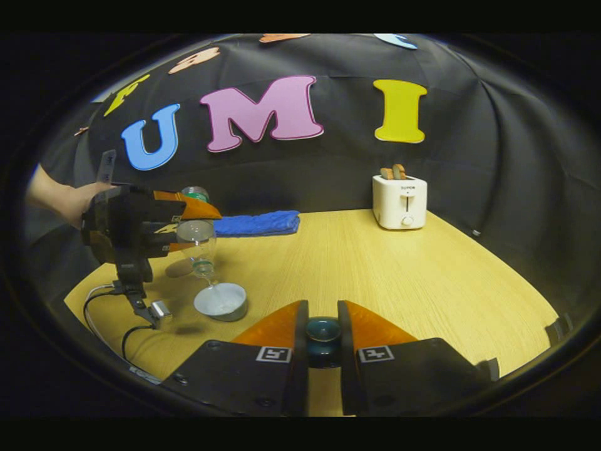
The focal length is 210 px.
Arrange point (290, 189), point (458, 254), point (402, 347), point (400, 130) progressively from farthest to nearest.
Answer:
point (290, 189) > point (400, 130) > point (458, 254) > point (402, 347)

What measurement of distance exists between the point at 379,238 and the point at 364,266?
15.3 centimetres

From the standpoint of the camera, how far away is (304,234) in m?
0.60

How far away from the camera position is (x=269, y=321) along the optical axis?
0.11m

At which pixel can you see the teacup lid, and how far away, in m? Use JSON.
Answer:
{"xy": [322, 332], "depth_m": 0.102}

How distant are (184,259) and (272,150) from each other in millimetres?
484

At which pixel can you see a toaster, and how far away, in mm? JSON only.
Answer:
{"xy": [399, 200], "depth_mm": 476}

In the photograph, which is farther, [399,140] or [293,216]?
[293,216]

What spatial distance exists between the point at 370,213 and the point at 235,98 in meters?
0.67

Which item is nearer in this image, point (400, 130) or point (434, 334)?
point (434, 334)

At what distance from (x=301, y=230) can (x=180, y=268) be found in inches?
15.56

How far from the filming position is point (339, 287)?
0.34m

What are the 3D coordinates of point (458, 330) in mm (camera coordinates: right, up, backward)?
(215, -166, -176)

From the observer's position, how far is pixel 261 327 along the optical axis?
3.87 inches

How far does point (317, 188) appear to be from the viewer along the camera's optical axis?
2.307 ft

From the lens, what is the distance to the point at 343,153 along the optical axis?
0.61 metres

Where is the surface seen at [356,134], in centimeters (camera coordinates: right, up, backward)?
(17.2, 33.5, -56.6)

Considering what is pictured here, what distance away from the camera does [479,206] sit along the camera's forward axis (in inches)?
22.77

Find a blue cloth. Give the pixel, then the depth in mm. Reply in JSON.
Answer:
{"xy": [258, 223], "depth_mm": 703}

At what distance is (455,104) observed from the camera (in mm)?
419
